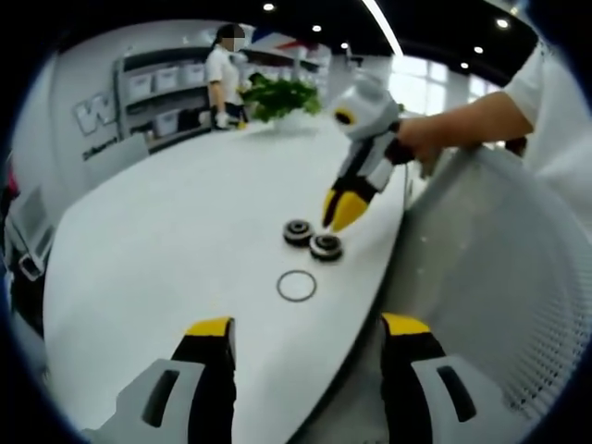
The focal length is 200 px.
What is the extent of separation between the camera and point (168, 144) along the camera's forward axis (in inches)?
76.97

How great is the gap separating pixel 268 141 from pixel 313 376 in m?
0.793

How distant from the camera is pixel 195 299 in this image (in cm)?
19.8

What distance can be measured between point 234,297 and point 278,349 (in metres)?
0.079

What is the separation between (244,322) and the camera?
0.597 feet

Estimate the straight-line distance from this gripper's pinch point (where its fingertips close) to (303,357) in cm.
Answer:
7.3

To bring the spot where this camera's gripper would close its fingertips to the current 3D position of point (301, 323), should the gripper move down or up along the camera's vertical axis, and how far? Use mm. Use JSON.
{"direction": "down", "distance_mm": 38}

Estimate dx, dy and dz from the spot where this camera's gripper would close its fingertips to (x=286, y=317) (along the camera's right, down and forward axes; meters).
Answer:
(-0.020, 0.034, 0.073)

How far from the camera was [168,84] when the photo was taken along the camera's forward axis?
1.271 meters

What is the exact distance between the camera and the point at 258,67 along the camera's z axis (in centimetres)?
208.4

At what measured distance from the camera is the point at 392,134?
0.187 m

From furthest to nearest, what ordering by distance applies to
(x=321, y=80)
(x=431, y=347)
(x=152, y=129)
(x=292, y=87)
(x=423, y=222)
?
(x=321, y=80) > (x=152, y=129) > (x=292, y=87) > (x=423, y=222) > (x=431, y=347)

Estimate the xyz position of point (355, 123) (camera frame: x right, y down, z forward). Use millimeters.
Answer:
(64, -125, 205)

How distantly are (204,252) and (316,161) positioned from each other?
16.10 inches

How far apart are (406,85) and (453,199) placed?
4.888 meters

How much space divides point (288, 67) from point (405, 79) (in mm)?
2747

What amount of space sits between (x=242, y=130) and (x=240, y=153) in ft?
1.704

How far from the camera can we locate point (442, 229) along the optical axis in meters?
0.235

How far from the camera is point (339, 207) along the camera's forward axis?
21.8 cm

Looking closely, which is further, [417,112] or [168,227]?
[417,112]

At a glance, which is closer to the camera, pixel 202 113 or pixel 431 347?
pixel 431 347

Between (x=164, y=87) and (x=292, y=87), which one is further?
(x=164, y=87)

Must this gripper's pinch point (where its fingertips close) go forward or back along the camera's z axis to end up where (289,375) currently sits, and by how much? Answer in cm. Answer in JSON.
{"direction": "forward", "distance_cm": 2.5}

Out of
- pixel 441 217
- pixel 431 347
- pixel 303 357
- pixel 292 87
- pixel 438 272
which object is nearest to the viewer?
pixel 431 347

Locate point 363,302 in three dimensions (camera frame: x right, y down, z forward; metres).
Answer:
(0.069, 0.083, 0.201)

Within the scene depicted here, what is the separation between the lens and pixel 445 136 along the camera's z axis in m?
0.195

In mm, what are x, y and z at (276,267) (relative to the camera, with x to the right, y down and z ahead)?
(-32, 50, 242)
